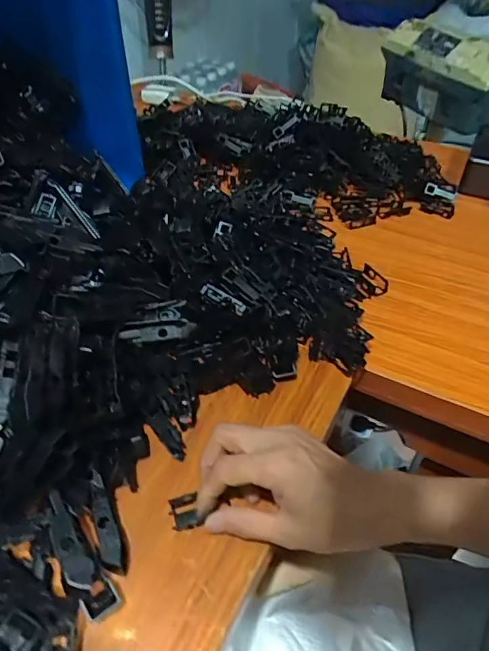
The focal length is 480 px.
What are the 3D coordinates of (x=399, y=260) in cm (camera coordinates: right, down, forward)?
(16.9, -7.1, 52.1)

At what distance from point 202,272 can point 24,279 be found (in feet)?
0.47

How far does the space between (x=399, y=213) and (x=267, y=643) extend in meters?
0.47

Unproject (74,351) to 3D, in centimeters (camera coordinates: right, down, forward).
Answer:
(-11.4, 1.8, 32.0)

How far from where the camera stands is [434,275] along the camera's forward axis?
49.8 cm

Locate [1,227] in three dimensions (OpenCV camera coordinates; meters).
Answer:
(-0.184, -0.074, 0.360)

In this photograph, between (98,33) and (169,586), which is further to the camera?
(98,33)

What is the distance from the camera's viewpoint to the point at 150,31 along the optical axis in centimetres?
128.6

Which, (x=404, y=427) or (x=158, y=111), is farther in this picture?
(x=158, y=111)

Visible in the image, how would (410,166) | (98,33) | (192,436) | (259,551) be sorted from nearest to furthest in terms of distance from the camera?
(259,551), (192,436), (98,33), (410,166)

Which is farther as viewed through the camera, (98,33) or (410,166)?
(410,166)

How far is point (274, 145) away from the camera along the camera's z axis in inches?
25.74

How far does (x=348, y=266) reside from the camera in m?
0.50

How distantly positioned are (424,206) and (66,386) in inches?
18.55

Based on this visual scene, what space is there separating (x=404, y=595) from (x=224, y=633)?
0.16 meters

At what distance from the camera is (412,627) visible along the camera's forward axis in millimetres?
338

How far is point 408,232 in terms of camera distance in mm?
556

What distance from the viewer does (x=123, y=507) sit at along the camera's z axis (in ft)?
1.05

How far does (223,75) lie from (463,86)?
958mm

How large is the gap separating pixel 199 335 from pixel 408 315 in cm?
20.3

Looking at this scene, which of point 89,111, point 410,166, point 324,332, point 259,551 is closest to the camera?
point 259,551

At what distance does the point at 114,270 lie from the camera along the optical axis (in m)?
0.37

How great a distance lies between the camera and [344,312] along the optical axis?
0.43 m
